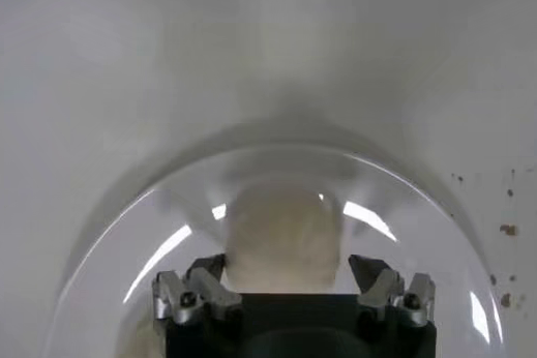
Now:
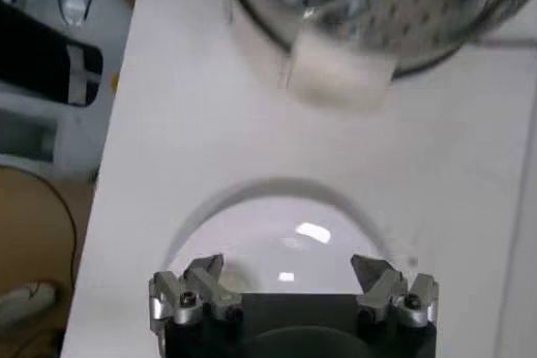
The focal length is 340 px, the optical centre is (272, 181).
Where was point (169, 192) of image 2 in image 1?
[45, 181]
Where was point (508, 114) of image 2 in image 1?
out of view
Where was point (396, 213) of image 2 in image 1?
[467, 152]
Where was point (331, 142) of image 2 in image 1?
[330, 41]
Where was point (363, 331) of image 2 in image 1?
on the gripper
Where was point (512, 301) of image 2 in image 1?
out of view
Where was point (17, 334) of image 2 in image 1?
out of view
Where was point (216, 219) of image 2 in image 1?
[136, 216]
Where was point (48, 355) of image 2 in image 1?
out of view
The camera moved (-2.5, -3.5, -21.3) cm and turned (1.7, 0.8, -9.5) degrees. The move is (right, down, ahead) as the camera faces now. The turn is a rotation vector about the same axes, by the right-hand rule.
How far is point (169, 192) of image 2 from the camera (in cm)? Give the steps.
In image 1: (45, 181)
Lens distortion: small
With the camera's turn undone = (45, 181) rotated by (-1.7, -0.8, 9.5) degrees = (41, 153)
Disparity in x = 41 - 169 = -128 px
Pixels from centre = 41 - 272 = -231 px
Depth = (focal length * move right - pixels from centre * move ahead) / disparity = (340 * (-2.5) - (-231) * (-21.3)) / (-128) = (-850 - 4920.3) / (-128) = -5770.3 / (-128) = 45.1 cm
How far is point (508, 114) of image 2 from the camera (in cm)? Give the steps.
In image 1: out of view, so can't triangulate
Depth by eye ≈ 49.7 cm
